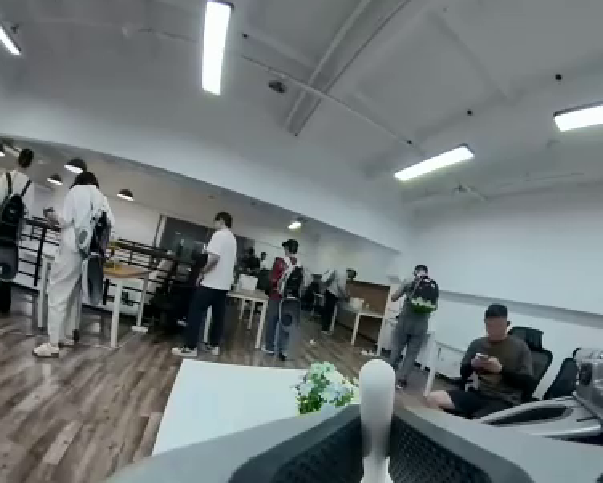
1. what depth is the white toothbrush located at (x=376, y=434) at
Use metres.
0.070 m
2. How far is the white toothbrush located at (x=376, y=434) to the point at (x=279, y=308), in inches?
132.2 in
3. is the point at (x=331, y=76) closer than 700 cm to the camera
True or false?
true
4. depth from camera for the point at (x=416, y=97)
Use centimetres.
255.7 cm
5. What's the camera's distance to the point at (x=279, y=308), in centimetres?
330.4 cm
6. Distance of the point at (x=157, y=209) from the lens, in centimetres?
522.0 cm
